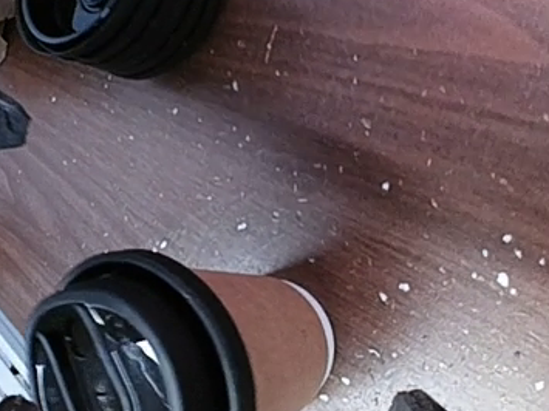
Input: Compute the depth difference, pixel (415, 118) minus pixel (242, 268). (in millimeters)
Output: -39mm.
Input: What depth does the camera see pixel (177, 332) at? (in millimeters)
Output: 138mm.
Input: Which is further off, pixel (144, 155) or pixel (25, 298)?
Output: Pixel (25, 298).
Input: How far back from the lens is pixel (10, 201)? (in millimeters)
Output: 353mm.
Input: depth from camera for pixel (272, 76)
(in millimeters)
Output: 244mm.
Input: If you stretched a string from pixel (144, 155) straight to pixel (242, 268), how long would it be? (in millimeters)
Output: 88mm.
